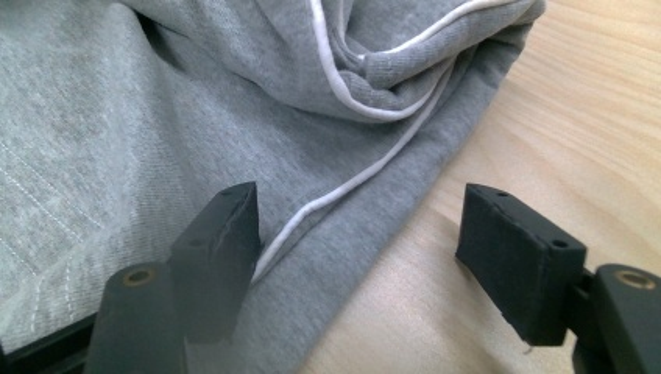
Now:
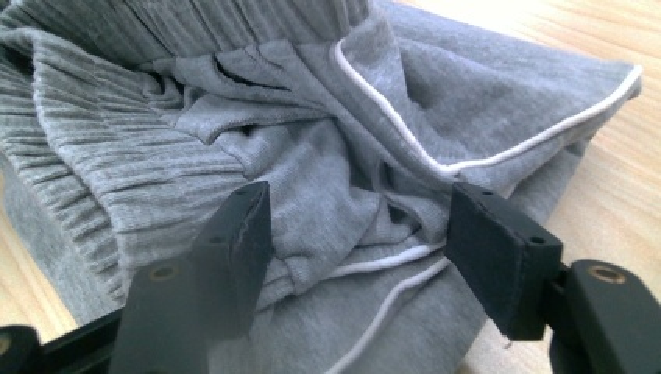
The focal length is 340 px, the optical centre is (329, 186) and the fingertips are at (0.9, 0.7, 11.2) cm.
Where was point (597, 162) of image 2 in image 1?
[512, 97]
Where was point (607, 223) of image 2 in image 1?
[518, 150]
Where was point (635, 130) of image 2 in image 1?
[546, 68]
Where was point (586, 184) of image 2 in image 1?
[502, 116]
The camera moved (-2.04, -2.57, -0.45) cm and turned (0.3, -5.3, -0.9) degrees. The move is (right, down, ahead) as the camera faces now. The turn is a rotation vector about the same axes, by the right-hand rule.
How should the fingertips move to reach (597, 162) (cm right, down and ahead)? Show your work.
Match in image 1: (512, 97)
Lens distortion: small
With the camera's turn undone = (512, 97) rotated by (-0.3, 5.3, 0.9) degrees = (556, 97)
Disparity in y = 97 − 162 = -65 px
Pixels from centre = 97 − 186 = -89 px
Depth = (focal length × move down − pixels from centre × move ahead) ÷ disparity = (340 × (-2.57) − (-89) × (-0.45)) ÷ (-65) = (-873.8 − 40.05) ÷ (-65) = -913.85 ÷ (-65) = 14.1 cm
Right of the camera = (x − centre x) × depth ÷ focal length = (597 − 329) × 14.1 ÷ 340 = 11.1 cm
Down from the camera = (y − centre y) × depth ÷ focal length = (162 − 186) × 14.1 ÷ 340 = -1.0 cm
From the fingertips = (right, down, depth) − fingertips = (11.1, -1.0, 14.1) − (0.9, 0.7, 11.2) = (10.2, -1.7, 2.9) cm
Between the fingers? no
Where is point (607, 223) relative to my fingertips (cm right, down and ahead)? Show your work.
Match in image 1: (518, 150)
Lens distortion: small
With the camera's turn undone = (518, 150) rotated by (-0.3, 5.3, 0.9) degrees = (562, 153)
Disparity in y = 153 − 223 = -70 px
Pixels from centre = 153 − 186 = -33 px
Depth = (focal length × move down − pixels from centre × move ahead) ÷ disparity = (340 × (-2.57) − (-33) × (-0.45)) ÷ (-70) = (-873.8 − 14.85) ÷ (-70) = -888.65 ÷ (-70) = 12.7 cm
Right of the camera = (x − centre x) × depth ÷ focal length = (607 − 329) × 12.7 ÷ 340 = 10.4 cm
Down from the camera = (y − centre y) × depth ÷ focal length = (223 − 186) × 12.7 ÷ 340 = 1.4 cm
From the fingertips = (right, down, depth) − fingertips = (10.4, 1.4, 12.7) − (0.9, 0.7, 11.2) = (9.5, 0.7, 1.5) cm
Between the fingers? no
